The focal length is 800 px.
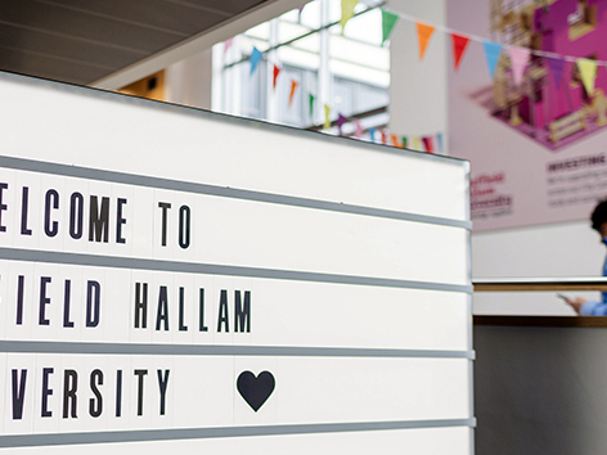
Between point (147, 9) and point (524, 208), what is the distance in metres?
4.57

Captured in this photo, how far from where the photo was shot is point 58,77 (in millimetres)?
2796

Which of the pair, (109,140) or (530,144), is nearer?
(109,140)

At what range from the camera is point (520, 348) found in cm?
268

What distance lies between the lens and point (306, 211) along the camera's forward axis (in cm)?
160

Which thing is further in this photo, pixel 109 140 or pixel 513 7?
pixel 513 7

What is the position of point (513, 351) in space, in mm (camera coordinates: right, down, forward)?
(704, 416, 2703)

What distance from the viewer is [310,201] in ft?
5.28

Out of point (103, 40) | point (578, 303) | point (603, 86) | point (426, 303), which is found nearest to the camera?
point (426, 303)

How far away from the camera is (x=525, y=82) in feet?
20.5

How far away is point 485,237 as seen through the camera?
6.55 m

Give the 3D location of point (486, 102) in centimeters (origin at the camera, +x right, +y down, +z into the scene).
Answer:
(147, -101, 649)

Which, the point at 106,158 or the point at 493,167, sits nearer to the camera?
the point at 106,158

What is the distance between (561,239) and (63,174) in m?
5.19

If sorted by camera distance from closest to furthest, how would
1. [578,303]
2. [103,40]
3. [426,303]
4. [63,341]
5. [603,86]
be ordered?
[63,341]
[426,303]
[103,40]
[578,303]
[603,86]

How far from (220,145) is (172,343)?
15.1 inches

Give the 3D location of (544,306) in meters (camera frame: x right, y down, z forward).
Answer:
(1.76, 0.58, 5.91)

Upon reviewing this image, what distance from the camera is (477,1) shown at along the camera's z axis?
21.8ft

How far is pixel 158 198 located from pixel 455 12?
5.93 meters

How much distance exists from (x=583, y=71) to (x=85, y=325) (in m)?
4.81

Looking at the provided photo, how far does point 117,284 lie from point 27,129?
30 cm

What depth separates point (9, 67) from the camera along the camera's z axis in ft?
9.04

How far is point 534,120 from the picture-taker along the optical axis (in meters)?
6.17
